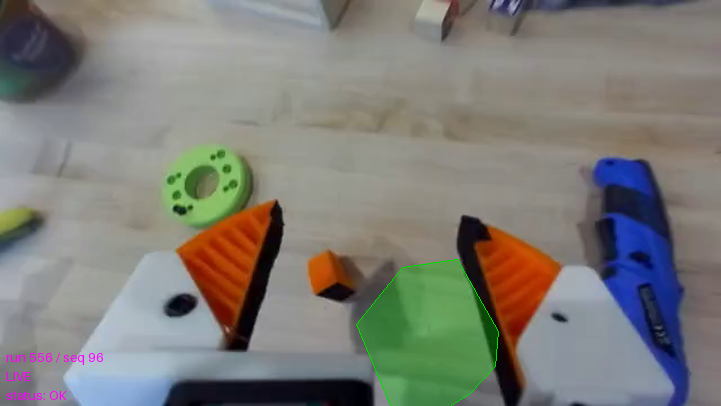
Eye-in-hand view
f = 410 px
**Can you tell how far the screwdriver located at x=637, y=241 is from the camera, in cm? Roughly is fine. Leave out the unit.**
32

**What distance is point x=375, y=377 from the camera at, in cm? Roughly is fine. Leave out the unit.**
35

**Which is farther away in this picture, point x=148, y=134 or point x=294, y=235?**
point x=148, y=134

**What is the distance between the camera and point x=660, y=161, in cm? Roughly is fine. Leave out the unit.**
37

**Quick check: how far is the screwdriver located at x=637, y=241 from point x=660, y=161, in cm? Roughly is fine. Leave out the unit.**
10

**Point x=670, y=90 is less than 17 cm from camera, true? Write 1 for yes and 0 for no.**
0

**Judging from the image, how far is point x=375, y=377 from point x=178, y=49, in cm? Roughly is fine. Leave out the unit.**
44

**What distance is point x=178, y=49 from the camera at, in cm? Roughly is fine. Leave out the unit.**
51

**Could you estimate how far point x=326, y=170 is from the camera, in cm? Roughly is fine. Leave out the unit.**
42

